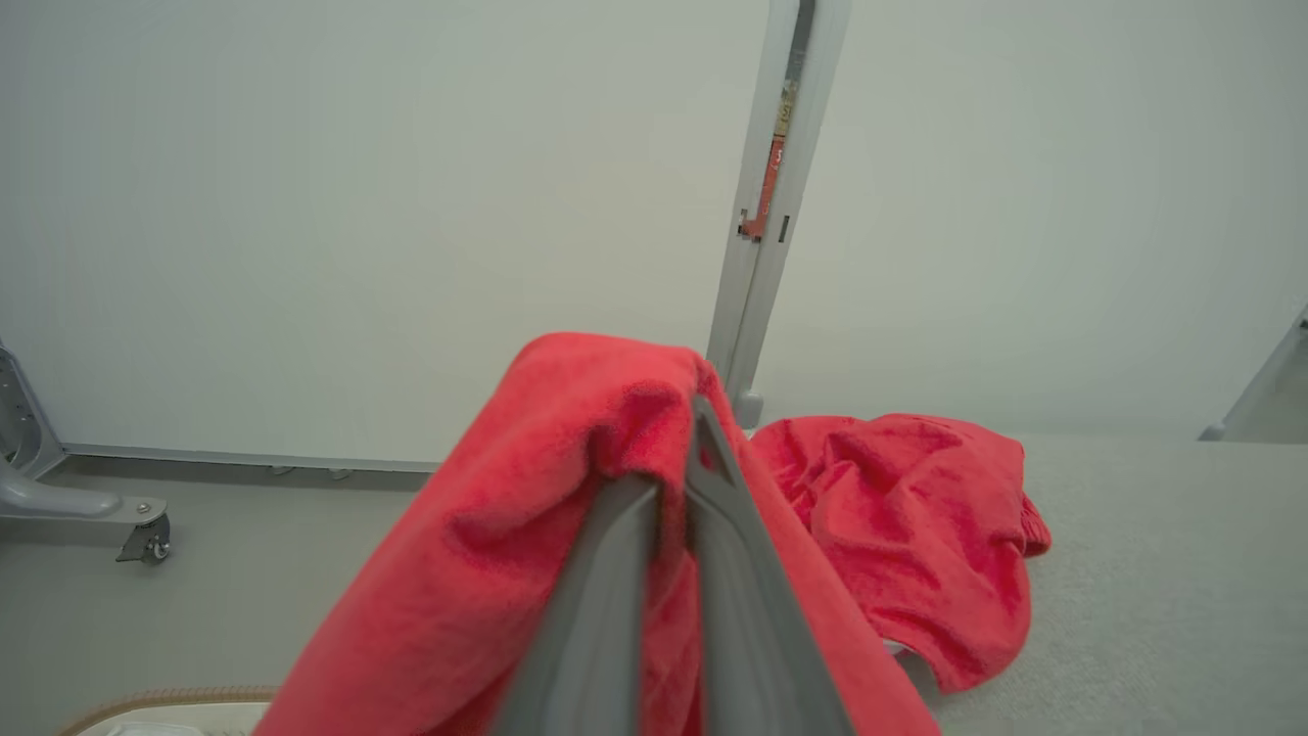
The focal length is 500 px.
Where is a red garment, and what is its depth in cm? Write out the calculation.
Location: (901, 484)
Opposite edges: (870, 421), (1020, 647)
Size in the image = sqrt((1020 - 870)**2 + (647 - 421)**2) = 271 px
Actual size ~ 15.2 cm
Distance = focal length * actual size / size in the image = 500 * 15.2 / 271 = 28.0 cm
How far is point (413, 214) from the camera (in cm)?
60.0
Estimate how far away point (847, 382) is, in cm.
78.2
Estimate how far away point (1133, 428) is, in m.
0.886
